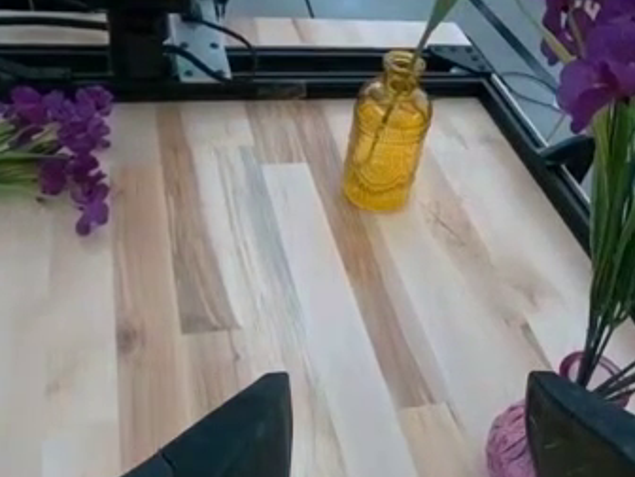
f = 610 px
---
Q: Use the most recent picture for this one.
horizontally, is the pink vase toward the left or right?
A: right
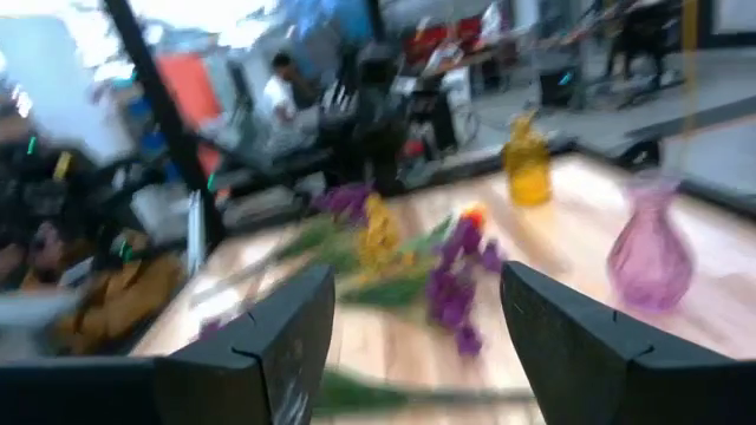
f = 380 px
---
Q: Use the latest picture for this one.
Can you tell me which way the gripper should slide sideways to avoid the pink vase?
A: left
